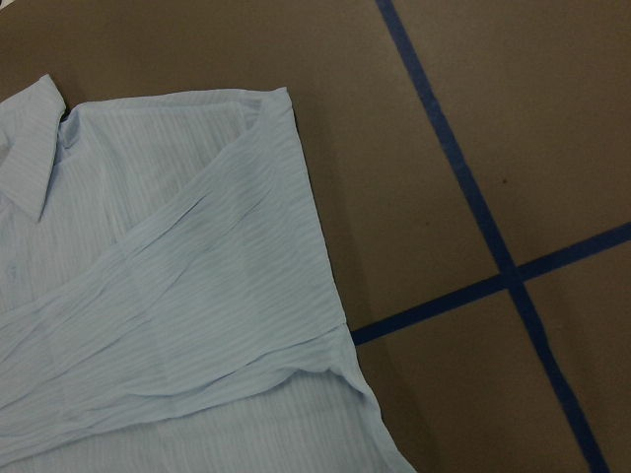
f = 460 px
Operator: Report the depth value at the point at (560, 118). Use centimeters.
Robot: 28.5 centimeters
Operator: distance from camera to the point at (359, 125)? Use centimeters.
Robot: 32.0 centimeters
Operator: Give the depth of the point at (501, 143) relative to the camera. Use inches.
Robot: 11.5 inches
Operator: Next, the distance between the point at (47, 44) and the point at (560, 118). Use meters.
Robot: 0.426 meters
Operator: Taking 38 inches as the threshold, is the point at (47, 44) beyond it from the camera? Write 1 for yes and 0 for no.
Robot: 0
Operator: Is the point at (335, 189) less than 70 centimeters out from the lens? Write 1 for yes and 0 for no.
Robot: 1
